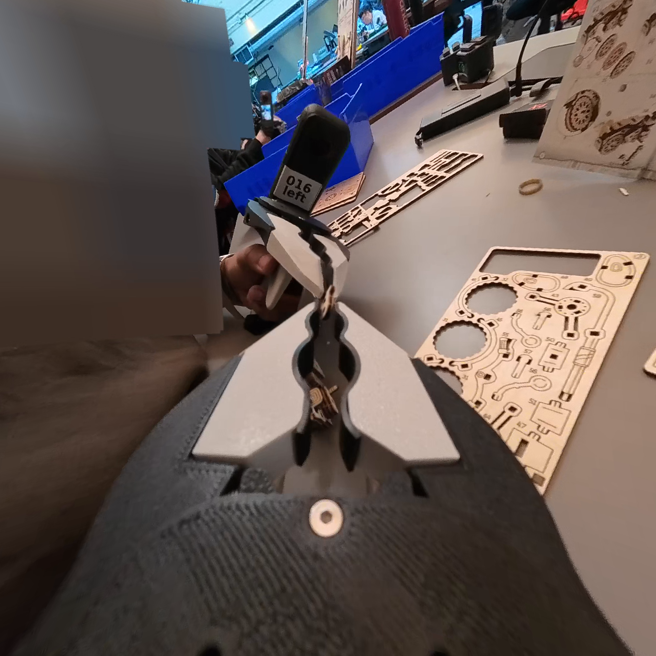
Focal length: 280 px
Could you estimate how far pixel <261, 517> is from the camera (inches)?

Roughly 2.0 in.

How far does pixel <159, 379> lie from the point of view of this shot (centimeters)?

Roughly 25.5 cm.

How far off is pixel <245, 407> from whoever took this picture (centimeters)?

Roughly 7.6 cm.

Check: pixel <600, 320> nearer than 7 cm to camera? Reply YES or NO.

NO.

